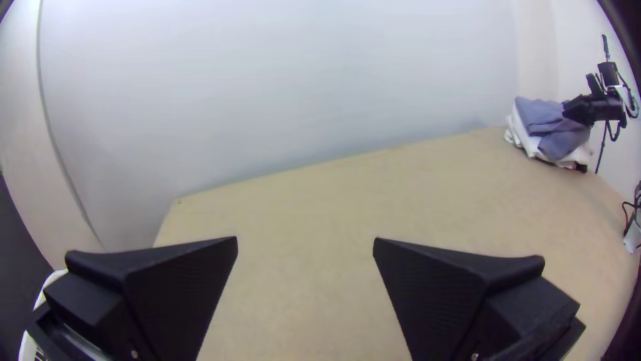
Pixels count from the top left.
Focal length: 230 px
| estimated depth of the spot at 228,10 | 38.9 cm. |
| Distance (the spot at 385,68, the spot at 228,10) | 42.3 cm. |
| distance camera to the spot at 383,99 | 57.6 cm. |
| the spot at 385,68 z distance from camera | 53.5 cm. |
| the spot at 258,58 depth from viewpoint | 46.1 cm. |
